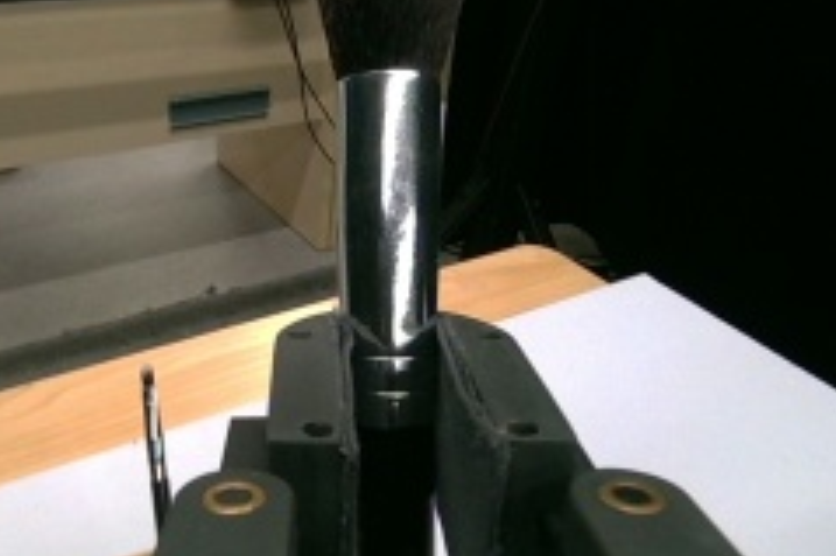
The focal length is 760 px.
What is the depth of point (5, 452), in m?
0.41
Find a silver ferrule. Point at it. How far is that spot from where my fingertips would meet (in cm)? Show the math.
Where the fingertips would meet: at (377, 385), depth: about 11.4 cm
Silver ferrule: at (390, 99), depth: about 9.0 cm
Ahead = object depth - fingertip depth = 9.0 - 11.4 = -2.4 cm
Right of the fingertips: about 0.0 cm
Down from the fingertips: about -3.5 cm
Total distance = sqrt(ahead^2 + right^2 + down^2) = sqrt((-2.4)^2 + 0.0^2 + (-3.5)^2) = 4.2 cm
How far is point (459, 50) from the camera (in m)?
1.39
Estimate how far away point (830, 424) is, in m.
0.44
